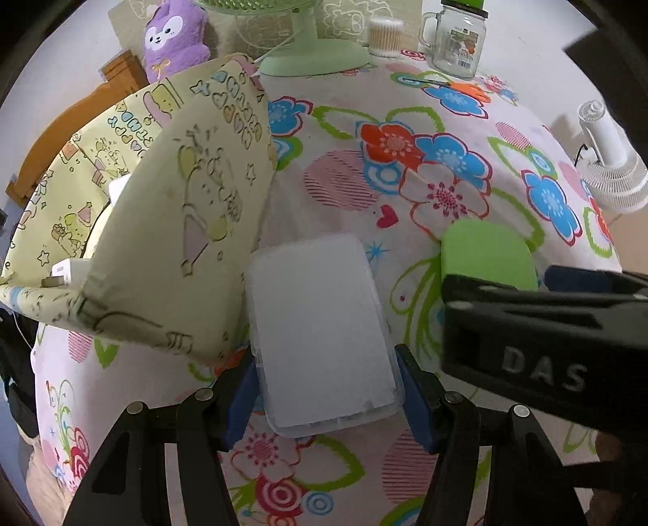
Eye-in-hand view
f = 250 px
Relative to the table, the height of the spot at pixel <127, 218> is 94 mm.
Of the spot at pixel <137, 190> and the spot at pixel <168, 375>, the spot at pixel <137, 190> is higher.
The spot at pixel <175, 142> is 93 mm above the table.
